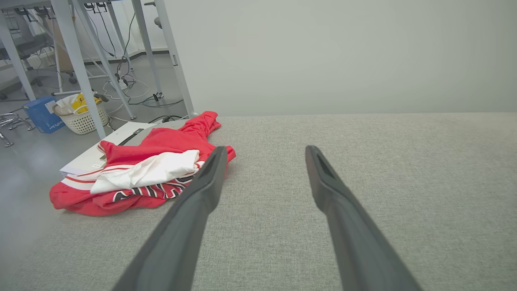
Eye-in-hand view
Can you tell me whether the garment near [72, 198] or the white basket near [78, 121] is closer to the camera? garment
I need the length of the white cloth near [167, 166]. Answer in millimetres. 142
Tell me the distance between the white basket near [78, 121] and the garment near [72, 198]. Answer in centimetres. 118
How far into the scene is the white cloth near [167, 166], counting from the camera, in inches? 10
